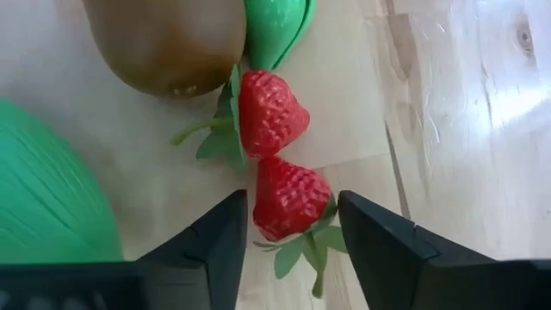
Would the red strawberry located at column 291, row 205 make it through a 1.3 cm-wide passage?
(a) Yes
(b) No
b
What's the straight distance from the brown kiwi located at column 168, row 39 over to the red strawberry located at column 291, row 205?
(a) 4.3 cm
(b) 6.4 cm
b
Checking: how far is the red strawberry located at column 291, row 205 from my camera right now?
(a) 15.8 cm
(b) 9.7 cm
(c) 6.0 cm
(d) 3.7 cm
b
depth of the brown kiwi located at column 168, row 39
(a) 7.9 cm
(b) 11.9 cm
a
